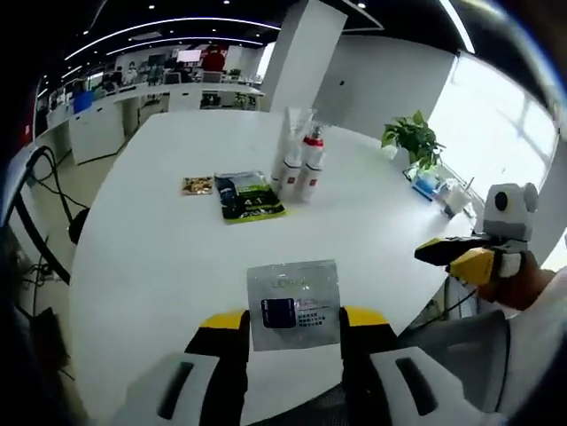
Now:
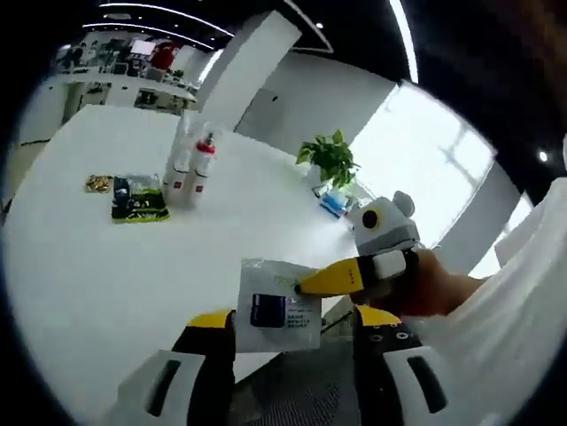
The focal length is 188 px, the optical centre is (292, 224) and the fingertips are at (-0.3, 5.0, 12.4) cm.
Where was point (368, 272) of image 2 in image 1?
[495, 268]
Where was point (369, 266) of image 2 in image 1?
[497, 263]
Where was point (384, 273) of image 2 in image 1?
[505, 272]
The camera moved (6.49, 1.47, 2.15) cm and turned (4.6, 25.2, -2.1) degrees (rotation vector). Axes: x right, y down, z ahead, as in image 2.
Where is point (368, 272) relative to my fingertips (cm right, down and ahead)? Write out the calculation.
In image 1: (495, 268)
Lens distortion: too large to triangulate
Estimated depth: about 14.1 cm
Right of the camera: about 6.3 cm
Down from the camera: about 3.9 cm
Offset = (right, down, depth) - fingertips = (6.3, 3.9, 14.1) - (-0.3, 5.0, 12.4) = (6.6, -1.1, 1.7) cm
Between the fingers? no
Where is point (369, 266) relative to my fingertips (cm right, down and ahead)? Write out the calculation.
In image 1: (497, 263)
Lens distortion: too large to triangulate
Estimated depth: about 14.2 cm
Right of the camera: about 6.4 cm
Down from the camera: about 3.5 cm
Offset = (right, down, depth) - fingertips = (6.4, 3.5, 14.2) - (-0.3, 5.0, 12.4) = (6.7, -1.5, 1.8) cm
Between the fingers? no
